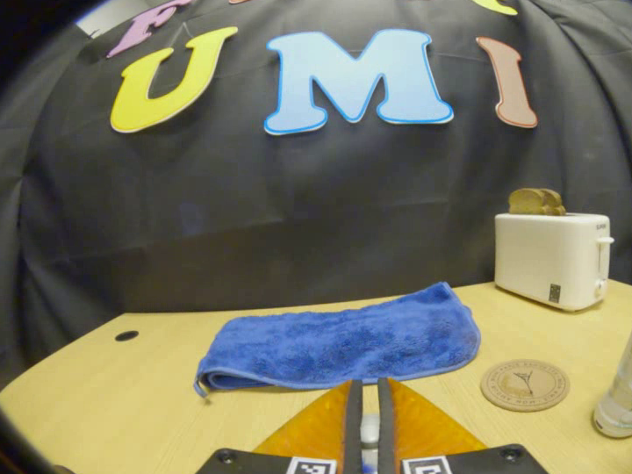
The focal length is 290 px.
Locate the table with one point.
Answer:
(110, 394)

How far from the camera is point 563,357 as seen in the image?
8.27 inches

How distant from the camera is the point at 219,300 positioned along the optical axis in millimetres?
665

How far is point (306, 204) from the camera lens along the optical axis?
618 mm

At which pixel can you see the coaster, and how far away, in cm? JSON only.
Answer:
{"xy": [524, 384], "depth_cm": 18.7}

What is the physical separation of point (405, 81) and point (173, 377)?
80.3 cm

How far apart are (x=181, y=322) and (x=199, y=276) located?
135 millimetres

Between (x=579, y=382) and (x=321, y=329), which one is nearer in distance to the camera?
(x=579, y=382)

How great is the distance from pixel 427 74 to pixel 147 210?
784 mm

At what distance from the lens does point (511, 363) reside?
0.776 feet

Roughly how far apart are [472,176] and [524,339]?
445 millimetres

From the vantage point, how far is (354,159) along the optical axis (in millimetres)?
596

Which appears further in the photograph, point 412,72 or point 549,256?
point 412,72

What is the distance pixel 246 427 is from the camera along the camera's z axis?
0.216 meters

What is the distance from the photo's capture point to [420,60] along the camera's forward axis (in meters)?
0.545

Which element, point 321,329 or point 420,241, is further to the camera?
point 420,241

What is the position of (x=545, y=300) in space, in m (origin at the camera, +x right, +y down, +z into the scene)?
(0.406, 0.124, 0.372)

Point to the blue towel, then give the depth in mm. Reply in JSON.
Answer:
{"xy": [342, 346], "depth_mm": 327}

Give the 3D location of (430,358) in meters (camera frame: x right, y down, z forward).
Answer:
(0.133, 0.166, 0.291)

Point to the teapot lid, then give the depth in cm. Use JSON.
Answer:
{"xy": [369, 431], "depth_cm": 8.3}

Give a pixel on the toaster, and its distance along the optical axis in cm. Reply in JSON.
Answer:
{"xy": [551, 258], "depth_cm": 35.7}

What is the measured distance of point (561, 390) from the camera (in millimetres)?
154
